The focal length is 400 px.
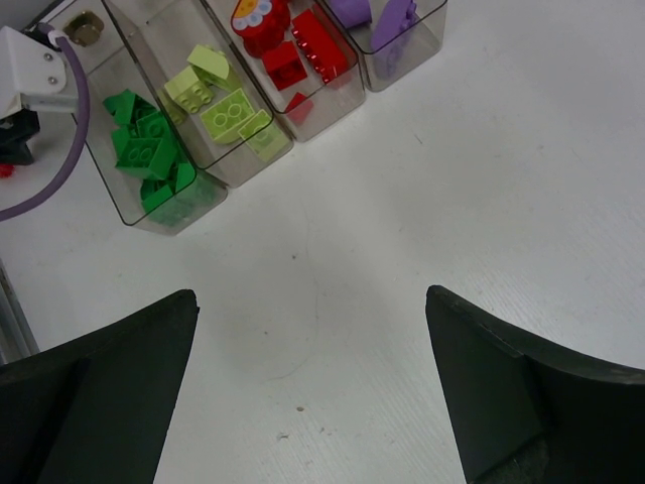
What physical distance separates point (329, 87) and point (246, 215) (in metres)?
0.136

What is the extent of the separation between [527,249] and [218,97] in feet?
1.036

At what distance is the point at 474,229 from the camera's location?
325mm

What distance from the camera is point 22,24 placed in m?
0.479

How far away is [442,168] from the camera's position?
338 mm

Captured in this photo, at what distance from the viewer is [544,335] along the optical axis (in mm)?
303

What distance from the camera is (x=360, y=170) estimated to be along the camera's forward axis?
354mm

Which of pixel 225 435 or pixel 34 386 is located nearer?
pixel 34 386

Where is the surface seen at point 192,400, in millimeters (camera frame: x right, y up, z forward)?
(-119, -141, 357)

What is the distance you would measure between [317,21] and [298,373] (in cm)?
30.5

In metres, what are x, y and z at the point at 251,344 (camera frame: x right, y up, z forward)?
(-0.065, -0.088, 0.353)

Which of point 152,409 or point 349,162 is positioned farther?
point 349,162

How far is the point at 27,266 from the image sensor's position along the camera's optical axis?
1.374 ft

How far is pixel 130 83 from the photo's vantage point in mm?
422

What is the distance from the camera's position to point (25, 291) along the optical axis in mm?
415

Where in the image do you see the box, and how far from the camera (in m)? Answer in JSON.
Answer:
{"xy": [233, 177], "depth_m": 0.356}

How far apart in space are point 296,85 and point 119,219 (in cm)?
22.2

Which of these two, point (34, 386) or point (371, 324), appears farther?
point (371, 324)
